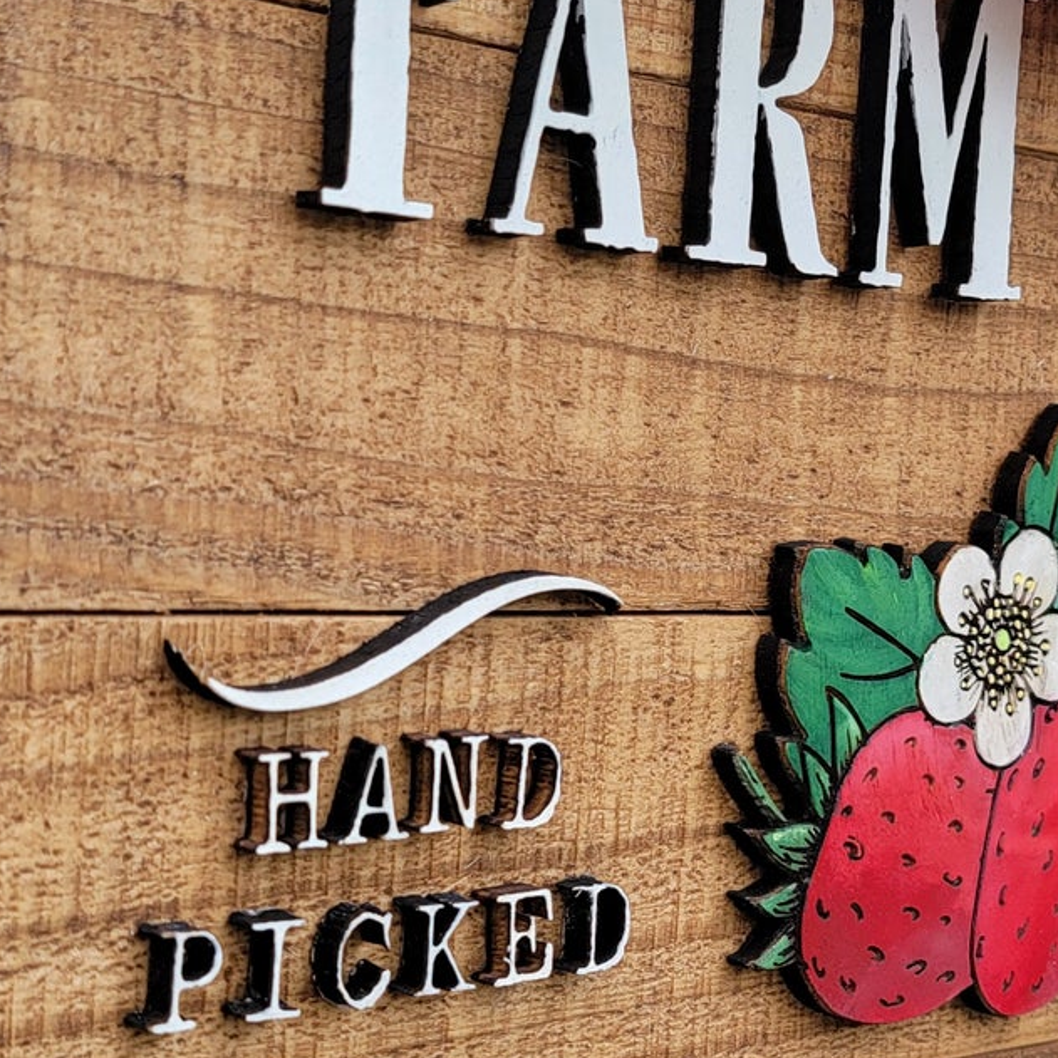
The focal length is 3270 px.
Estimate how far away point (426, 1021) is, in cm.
49.8
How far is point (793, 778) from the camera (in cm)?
53.4
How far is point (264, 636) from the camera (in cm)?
47.5
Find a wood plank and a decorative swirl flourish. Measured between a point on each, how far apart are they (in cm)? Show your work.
Wood plank: at (111, 803), depth: about 46.3 cm
Decorative swirl flourish: at (388, 646), depth: about 48.4 cm
Gap across the image: about 4.3 cm
Depth gap = 48.4 - 46.3 = 2.1 cm
Total distance = sqrt(gap across the image^2 + depth gap^2) = sqrt(4.3^2 + 2.1^2) = 4.8 cm
